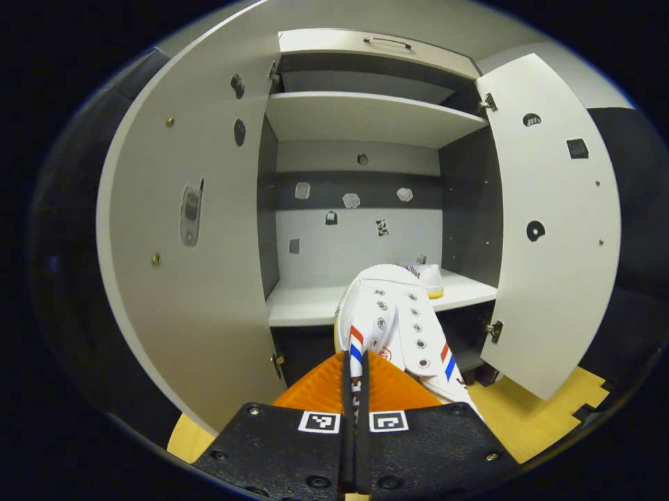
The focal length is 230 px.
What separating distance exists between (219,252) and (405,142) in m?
0.573

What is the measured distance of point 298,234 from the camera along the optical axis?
572mm

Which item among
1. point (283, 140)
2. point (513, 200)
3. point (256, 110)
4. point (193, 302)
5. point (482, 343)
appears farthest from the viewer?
point (283, 140)

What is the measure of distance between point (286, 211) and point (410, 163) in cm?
38.0

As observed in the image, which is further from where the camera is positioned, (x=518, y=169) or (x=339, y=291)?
(x=339, y=291)

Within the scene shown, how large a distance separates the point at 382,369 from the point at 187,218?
0.550ft

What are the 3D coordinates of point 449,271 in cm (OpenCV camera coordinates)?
(33.1, 7.0, 58.1)

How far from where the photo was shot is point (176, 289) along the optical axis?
115mm

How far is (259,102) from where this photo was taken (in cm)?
24.7

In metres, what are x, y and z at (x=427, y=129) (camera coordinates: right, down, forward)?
(0.215, -0.337, 0.428)

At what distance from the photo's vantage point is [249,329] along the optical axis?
0.241 metres

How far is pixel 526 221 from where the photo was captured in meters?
0.278

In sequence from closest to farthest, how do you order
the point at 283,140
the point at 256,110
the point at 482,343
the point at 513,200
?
the point at 256,110 → the point at 513,200 → the point at 482,343 → the point at 283,140

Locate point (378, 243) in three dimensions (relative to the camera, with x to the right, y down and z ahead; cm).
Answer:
(12.0, -2.3, 60.4)

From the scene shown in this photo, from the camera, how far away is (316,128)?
1.488 feet

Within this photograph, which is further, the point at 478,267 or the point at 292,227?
the point at 292,227

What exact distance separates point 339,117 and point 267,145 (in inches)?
6.54

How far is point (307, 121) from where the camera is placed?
16.20 inches

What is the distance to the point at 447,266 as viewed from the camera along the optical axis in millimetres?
593

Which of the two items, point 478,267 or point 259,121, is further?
point 478,267

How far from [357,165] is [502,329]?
1.872ft

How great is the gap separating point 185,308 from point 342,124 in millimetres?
499

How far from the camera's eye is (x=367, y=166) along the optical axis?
0.559 meters
